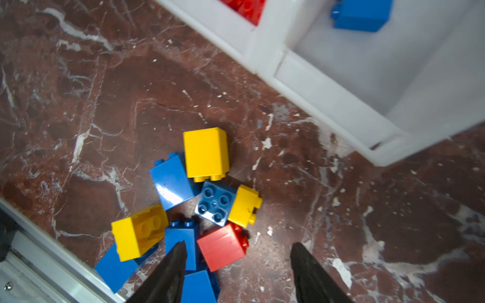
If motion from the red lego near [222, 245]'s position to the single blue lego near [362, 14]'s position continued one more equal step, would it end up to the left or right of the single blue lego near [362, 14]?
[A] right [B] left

A

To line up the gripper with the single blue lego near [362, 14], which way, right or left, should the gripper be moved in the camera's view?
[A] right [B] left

A

